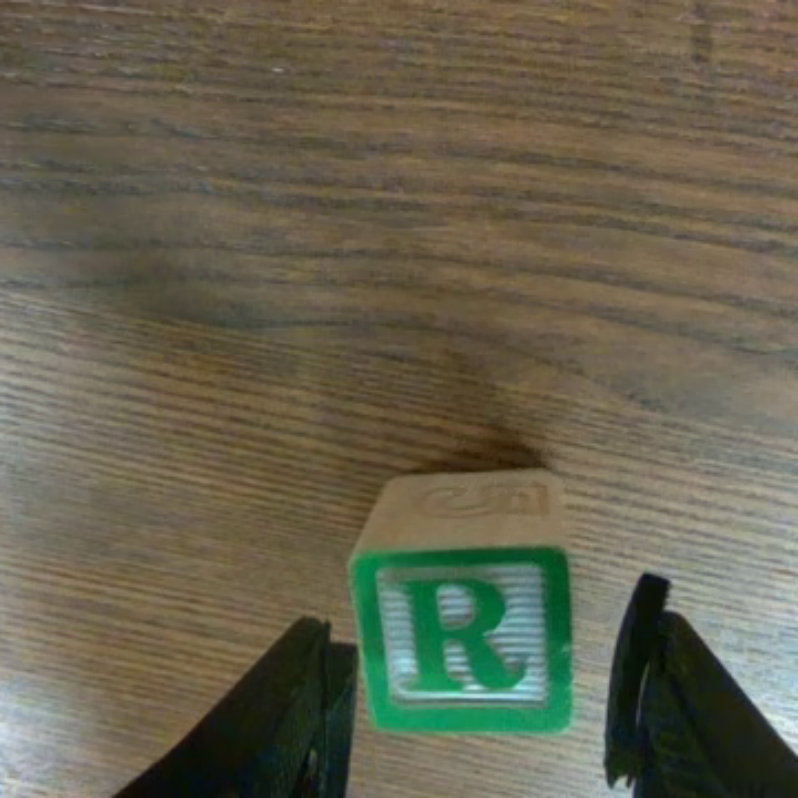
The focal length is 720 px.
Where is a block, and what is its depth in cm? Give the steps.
Location: (459, 573)
Edges: (355, 601), (570, 601)
Apparent span = 570 - 355 = 215 px
Physical span ≈ 2.8 cm
Depth = focal length * physical span / apparent span = 720 * 2.8 / 215 = 9.4 cm
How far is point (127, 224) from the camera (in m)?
0.122
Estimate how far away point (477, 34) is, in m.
0.109
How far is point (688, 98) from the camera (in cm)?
10.9
